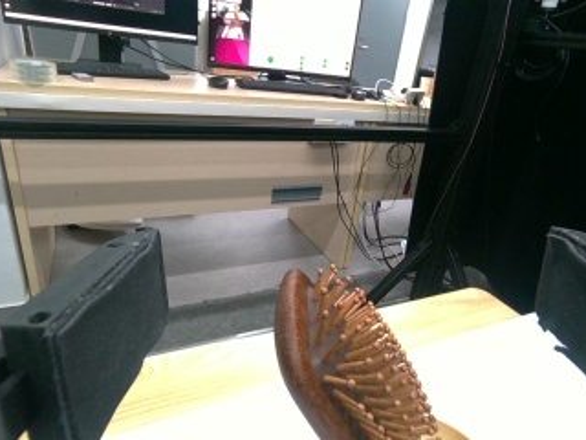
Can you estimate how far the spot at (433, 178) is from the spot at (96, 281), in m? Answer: About 1.43 metres
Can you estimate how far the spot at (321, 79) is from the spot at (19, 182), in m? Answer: About 1.17 metres
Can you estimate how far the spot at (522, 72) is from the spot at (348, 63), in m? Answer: About 0.71 metres
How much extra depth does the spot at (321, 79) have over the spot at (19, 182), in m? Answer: About 0.55 metres
